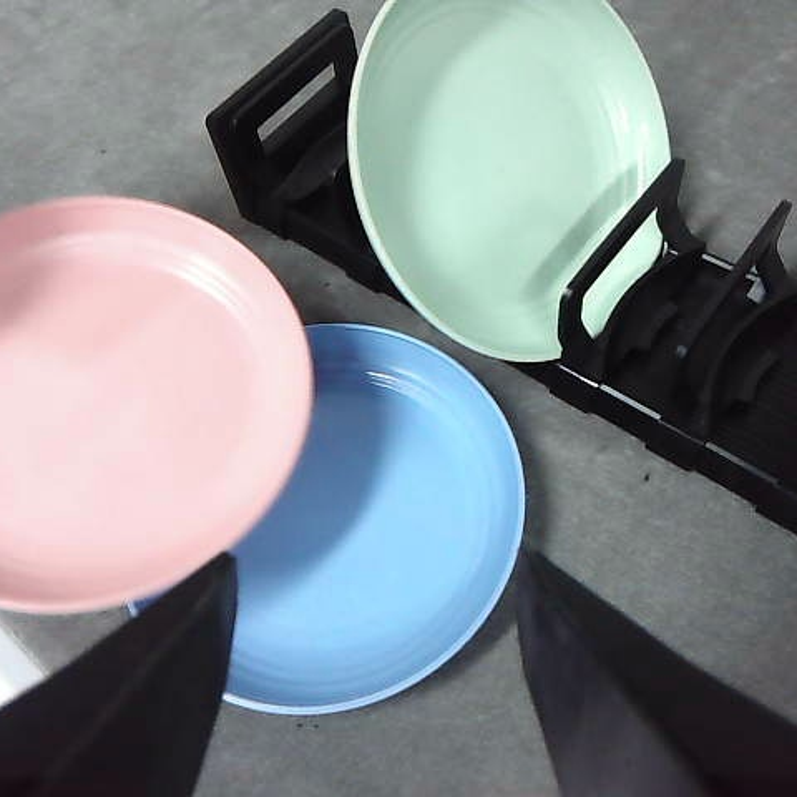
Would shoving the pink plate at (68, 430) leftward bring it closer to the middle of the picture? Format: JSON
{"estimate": "no"}
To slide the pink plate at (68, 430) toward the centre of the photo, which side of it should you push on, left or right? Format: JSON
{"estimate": "left"}
